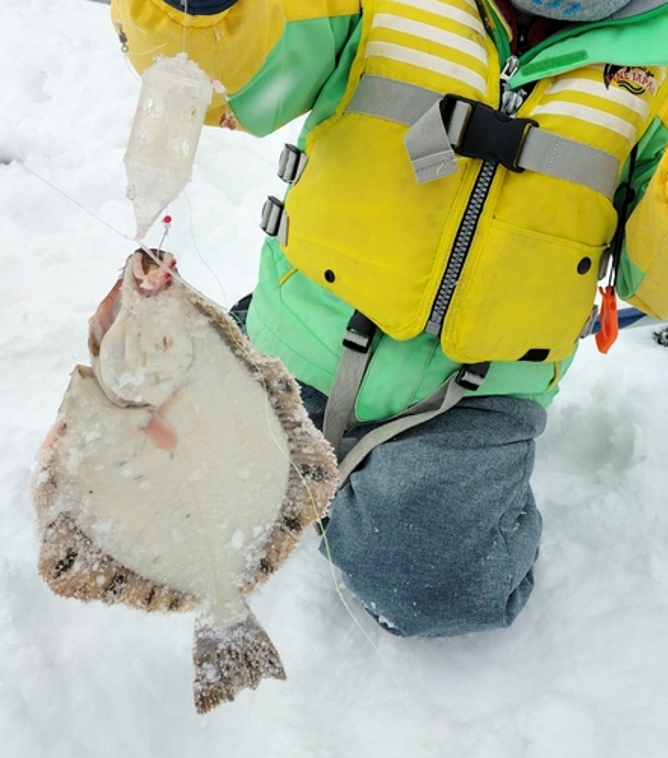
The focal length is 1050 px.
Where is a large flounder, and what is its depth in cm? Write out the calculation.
Location: (179, 470)
Endpoints: (138, 252), (211, 707)
Size in pixels = √((211 − 138)² + (707 − 252)²) = 461 px
Actual size ≈ 31.5 cm
Depth = focal length × actual size ÷ size in pixels = 1050 × 31.5 ÷ 461 = 71.7 cm
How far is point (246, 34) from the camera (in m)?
0.711
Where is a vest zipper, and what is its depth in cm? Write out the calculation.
Location: (473, 211)
Endpoints: (433, 332), (515, 56)
Size in pixels = √((515 − 433)² + (332 − 56)²) = 288 px
Actual size ≈ 23.9 cm
Depth = focal length × actual size ÷ size in pixels = 1050 × 23.9 ÷ 288 = 87.1 cm
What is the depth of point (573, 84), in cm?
85.4
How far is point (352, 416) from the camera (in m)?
0.966
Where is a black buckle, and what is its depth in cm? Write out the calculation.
Location: (488, 132)
Endpoints: (441, 106), (520, 150)
Size in pixels = √((520 − 441)² + (150 − 106)²) = 90 px
Actual size ≈ 7.2 cm
Depth = focal length × actual size ÷ size in pixels = 1050 × 7.2 ÷ 90 = 84.0 cm
